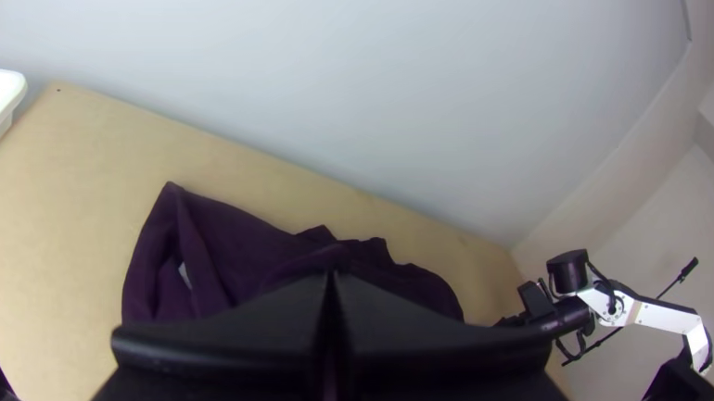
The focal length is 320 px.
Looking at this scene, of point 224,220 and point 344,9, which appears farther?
point 344,9

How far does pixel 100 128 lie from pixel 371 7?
46.7cm

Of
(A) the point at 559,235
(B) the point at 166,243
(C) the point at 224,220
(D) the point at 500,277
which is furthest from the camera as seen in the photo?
(A) the point at 559,235

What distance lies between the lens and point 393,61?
56.5cm

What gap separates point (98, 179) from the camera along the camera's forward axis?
0.907 feet

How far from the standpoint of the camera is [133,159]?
32.9 cm

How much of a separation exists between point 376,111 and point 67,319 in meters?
0.615

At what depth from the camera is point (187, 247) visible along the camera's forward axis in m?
0.300

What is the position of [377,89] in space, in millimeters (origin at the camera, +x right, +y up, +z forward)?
(43, 218, 602)

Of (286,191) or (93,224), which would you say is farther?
(286,191)

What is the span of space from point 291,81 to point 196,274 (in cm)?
39.7

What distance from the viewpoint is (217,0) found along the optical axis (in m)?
0.408

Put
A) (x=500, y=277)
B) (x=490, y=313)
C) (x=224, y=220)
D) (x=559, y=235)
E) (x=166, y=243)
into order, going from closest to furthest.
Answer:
(x=166, y=243)
(x=224, y=220)
(x=490, y=313)
(x=500, y=277)
(x=559, y=235)

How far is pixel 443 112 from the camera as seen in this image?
26.63 inches

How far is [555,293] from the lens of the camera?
16.61 inches

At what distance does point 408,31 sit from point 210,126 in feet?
1.375

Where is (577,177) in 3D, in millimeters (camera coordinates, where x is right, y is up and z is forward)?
(861, 86, 1028)

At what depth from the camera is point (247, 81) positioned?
524 millimetres

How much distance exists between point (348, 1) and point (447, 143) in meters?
0.413

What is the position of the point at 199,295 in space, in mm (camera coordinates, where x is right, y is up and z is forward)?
(-152, -95, 276)

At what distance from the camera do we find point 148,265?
261 mm

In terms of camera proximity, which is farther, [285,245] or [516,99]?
[516,99]

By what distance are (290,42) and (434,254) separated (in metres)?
0.490
